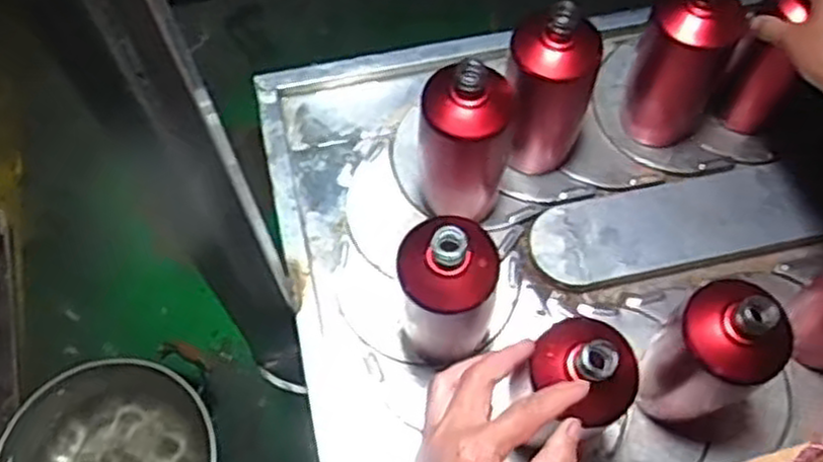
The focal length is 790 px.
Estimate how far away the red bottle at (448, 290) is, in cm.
64.4
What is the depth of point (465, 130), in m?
0.691
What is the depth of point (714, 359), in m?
0.598
